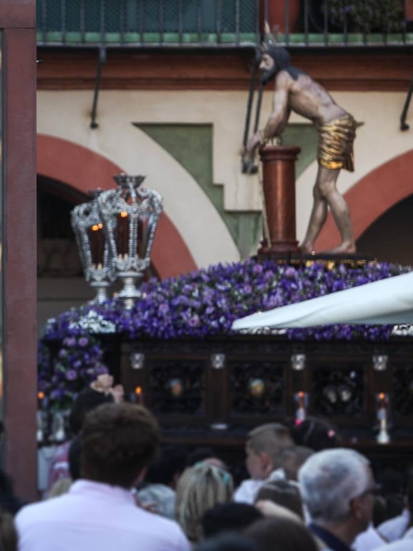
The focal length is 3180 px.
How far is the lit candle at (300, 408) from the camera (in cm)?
1935.9
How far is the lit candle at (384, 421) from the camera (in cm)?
1948.4
